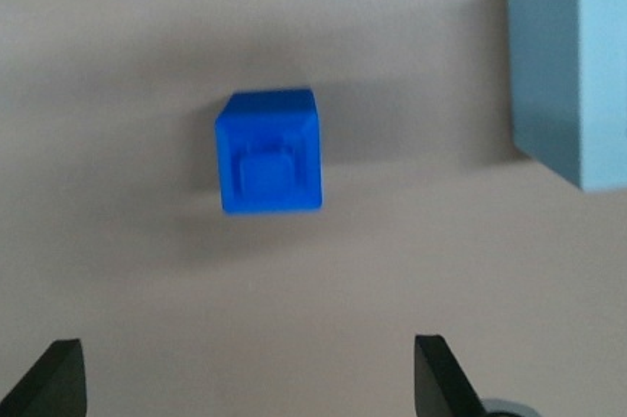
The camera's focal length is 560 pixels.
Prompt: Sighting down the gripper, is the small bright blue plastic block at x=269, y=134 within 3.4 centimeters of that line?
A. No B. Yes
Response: A.

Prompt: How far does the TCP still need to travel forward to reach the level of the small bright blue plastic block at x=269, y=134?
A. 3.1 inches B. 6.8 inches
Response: A.

